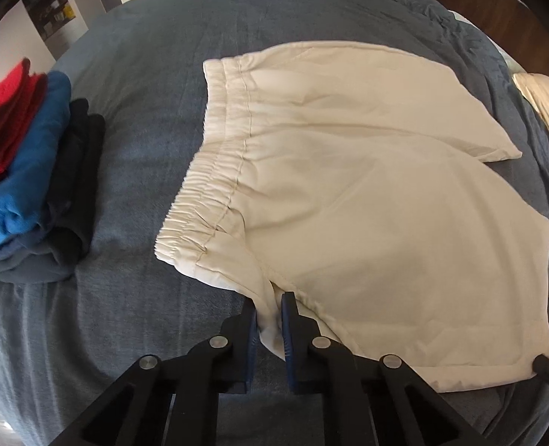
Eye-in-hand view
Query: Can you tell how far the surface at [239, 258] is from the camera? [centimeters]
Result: 13.4 cm.
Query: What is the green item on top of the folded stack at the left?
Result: It's red, not green; it looks like folded cloth.
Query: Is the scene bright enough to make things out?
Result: Yes, it's lit well enough to see clearly.
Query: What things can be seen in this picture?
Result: A cream garment, a stack of folded cloth, a dark grey-blue cover and black gripper fingers.
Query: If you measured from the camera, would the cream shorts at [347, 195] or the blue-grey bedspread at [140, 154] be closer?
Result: The cream shorts.
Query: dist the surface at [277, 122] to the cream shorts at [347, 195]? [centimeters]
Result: 8.5 cm.
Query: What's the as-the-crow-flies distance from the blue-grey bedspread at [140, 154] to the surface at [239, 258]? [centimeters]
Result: 15.0 cm.
